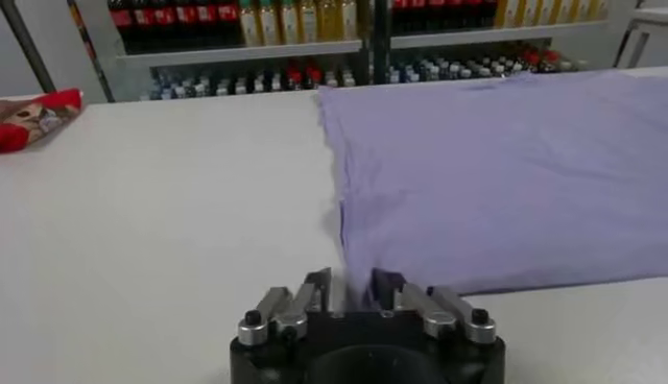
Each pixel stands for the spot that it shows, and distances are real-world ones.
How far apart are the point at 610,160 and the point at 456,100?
0.22m

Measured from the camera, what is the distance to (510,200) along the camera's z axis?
0.32 metres

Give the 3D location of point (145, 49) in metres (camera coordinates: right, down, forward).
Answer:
(-0.685, -0.536, 1.238)

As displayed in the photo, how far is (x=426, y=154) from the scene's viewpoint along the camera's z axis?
0.39 meters

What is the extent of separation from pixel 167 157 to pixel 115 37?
1.15 m

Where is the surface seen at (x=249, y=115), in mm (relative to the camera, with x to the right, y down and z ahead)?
(-127, -123, 517)

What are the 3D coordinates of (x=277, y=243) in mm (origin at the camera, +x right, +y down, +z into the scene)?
(-48, 39, 289)

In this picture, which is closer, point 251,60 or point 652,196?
point 652,196

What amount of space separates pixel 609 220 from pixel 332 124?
31.8 cm

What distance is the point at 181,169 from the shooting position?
1.302ft

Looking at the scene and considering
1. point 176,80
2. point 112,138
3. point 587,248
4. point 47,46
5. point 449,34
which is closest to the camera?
point 587,248

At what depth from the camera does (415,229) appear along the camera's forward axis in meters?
0.29

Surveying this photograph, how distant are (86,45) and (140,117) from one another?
0.88 m

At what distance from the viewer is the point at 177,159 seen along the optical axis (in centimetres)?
41.8

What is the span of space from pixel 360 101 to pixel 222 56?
3.015 feet

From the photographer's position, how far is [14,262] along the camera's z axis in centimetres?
28.4

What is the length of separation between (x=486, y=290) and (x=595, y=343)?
67mm

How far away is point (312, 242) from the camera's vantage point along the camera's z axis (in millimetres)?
288

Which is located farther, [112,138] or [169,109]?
[169,109]

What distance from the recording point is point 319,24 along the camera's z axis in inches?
50.07

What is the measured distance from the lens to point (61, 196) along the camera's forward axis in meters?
0.36

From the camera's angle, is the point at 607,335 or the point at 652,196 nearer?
the point at 607,335

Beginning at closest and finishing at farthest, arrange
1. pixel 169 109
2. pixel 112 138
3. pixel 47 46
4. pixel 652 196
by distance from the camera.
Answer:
pixel 652 196, pixel 112 138, pixel 169 109, pixel 47 46
